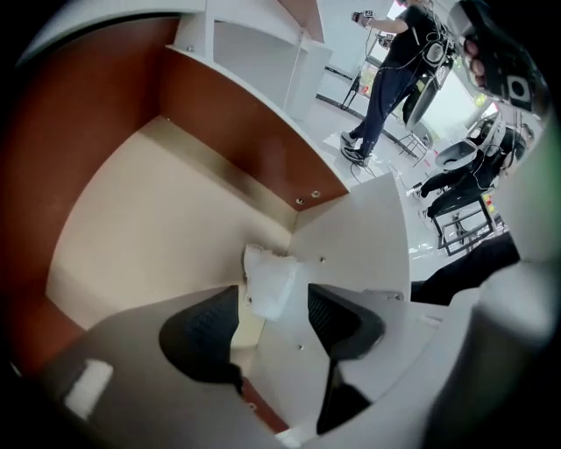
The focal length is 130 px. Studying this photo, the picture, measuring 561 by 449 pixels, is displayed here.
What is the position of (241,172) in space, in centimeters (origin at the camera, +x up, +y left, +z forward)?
(6.9, 5.0, 17.3)

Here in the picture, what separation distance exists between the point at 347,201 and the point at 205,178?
0.177m

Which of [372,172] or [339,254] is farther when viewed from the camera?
[372,172]

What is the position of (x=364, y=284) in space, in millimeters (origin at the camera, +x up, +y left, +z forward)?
(-56, -77, 100)

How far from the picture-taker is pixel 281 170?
0.160 m

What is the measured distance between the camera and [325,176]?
0.148m

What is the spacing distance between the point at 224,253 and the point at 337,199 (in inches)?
6.27

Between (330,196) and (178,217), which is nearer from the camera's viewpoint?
(178,217)

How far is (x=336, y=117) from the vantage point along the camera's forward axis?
1.650 metres

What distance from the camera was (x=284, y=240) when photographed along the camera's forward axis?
0.199 meters

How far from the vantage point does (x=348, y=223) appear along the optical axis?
0.461 ft

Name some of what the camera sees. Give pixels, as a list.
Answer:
- desk drawer [150, 218]

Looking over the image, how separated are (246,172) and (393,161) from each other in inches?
87.14

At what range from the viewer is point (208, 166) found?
0.147m

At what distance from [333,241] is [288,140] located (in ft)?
0.397

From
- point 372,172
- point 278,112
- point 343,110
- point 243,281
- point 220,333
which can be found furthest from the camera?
point 343,110

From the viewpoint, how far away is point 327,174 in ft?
0.475

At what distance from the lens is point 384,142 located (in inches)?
65.75
